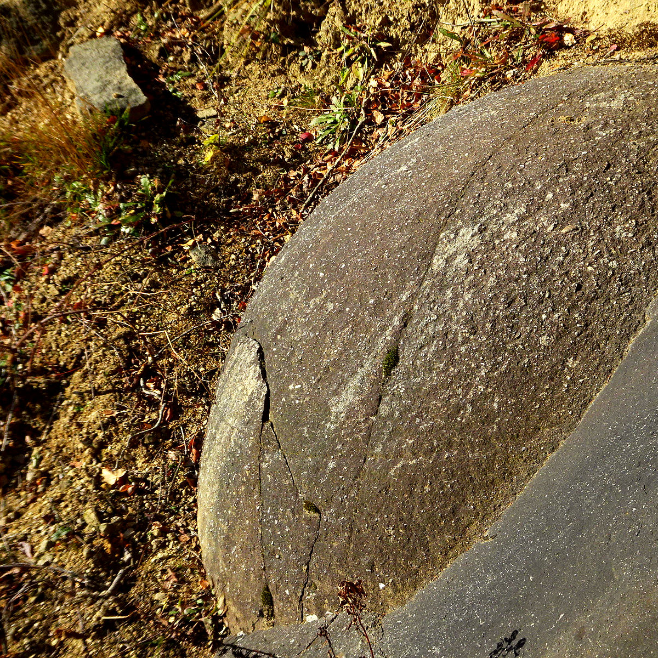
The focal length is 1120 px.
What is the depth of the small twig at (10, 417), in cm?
225.7
